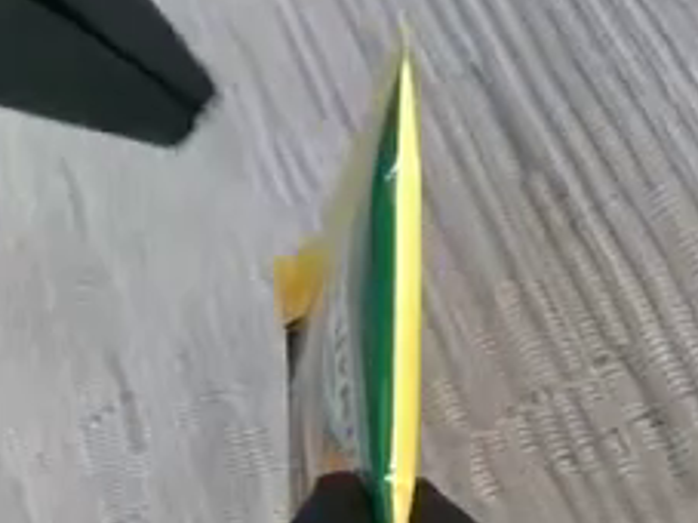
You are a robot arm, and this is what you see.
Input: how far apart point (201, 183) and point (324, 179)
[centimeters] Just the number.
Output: 3.3
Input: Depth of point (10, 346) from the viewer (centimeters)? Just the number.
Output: 23.5
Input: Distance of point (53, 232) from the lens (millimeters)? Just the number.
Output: 234
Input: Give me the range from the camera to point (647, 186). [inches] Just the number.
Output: 5.7
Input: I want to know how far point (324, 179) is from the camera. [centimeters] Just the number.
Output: 18.3
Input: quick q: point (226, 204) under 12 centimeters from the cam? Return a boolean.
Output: false
